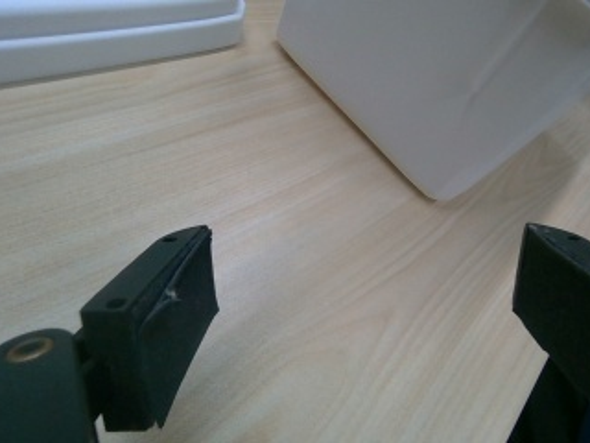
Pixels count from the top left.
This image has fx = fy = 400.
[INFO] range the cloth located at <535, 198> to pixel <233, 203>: No cloth in this image
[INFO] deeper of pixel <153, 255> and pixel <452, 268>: Pixel <452, 268>
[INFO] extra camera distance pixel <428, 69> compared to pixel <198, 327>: 0.107 m
